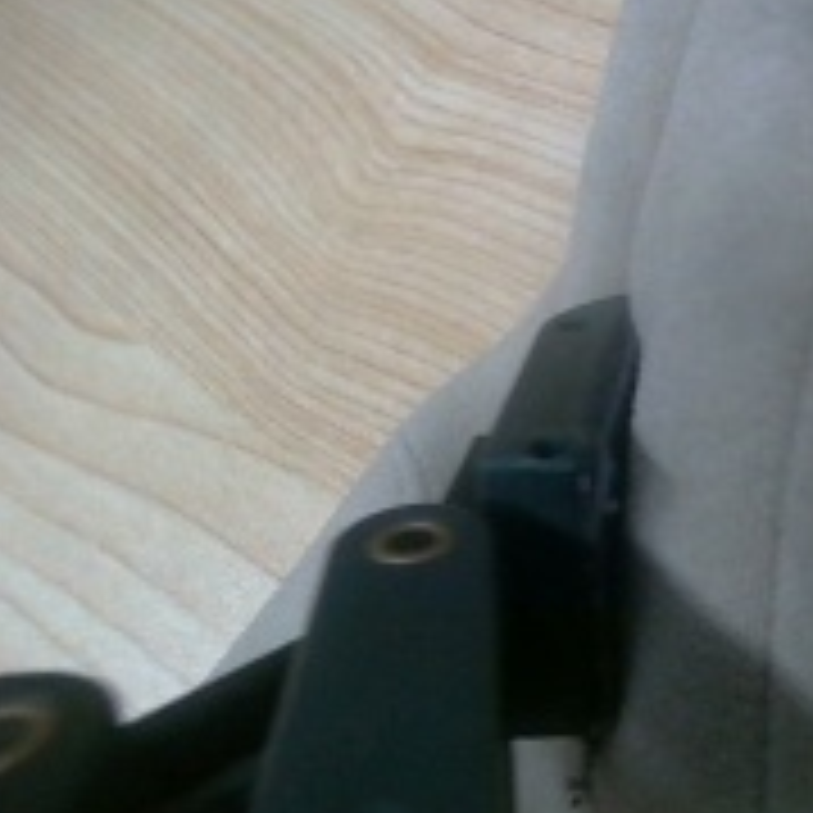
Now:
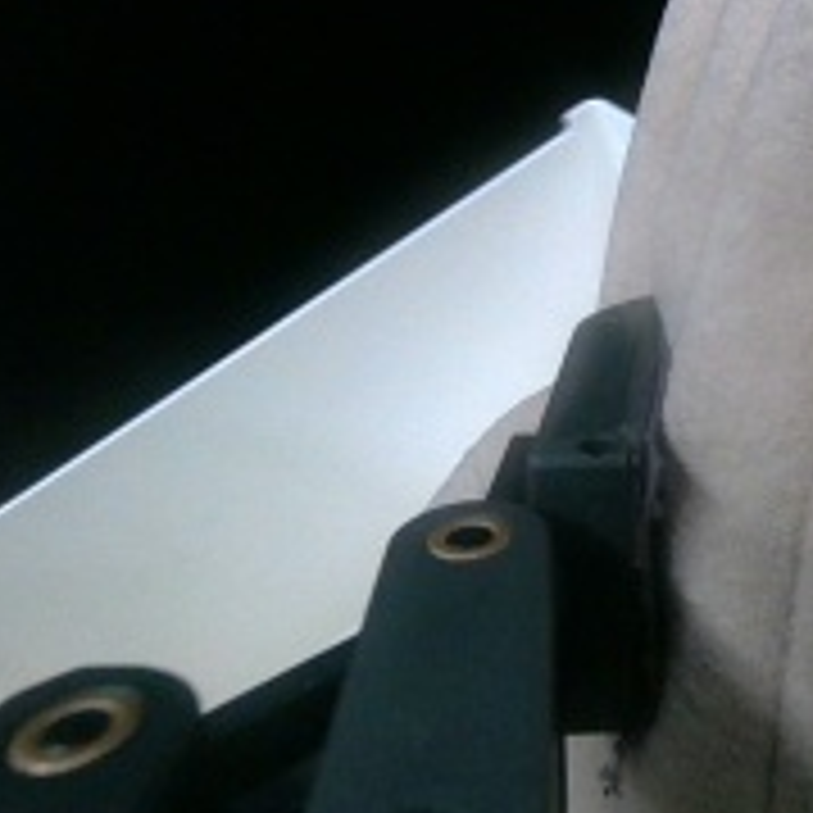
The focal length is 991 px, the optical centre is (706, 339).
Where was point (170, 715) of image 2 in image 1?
on the gripper
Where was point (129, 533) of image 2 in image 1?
out of view
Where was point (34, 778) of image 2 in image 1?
on the gripper
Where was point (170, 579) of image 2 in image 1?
out of view
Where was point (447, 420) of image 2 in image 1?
out of view
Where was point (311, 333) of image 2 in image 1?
out of view
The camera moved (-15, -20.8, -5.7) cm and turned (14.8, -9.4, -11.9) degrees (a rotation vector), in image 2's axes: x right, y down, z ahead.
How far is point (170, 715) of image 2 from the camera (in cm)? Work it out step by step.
In image 1: it moves with the camera, so can't triangulate
Estimated depth ≈ 5.8 cm
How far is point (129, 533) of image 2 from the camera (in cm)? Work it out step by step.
In image 1: out of view, so can't triangulate
Estimated depth ≈ 32.5 cm
